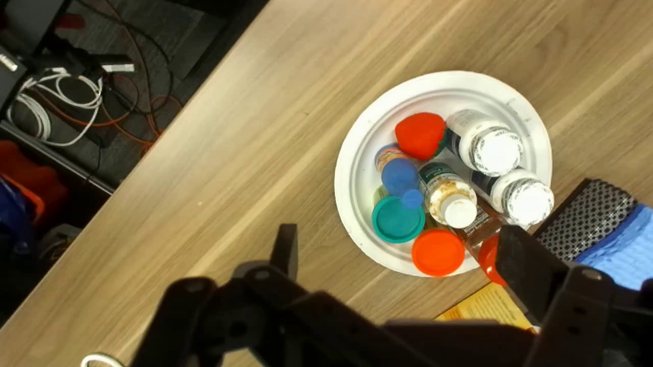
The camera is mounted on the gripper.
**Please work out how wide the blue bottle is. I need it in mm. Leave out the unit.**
32

